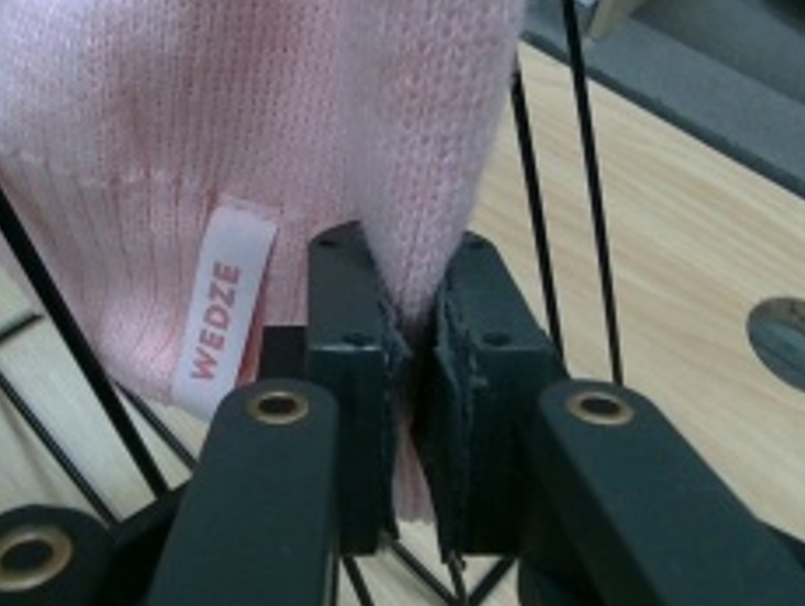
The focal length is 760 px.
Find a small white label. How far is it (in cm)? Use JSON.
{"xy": [243, 232], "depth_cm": 12.6}
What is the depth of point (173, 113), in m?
0.115
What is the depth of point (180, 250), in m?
0.133
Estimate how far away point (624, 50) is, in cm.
144.4
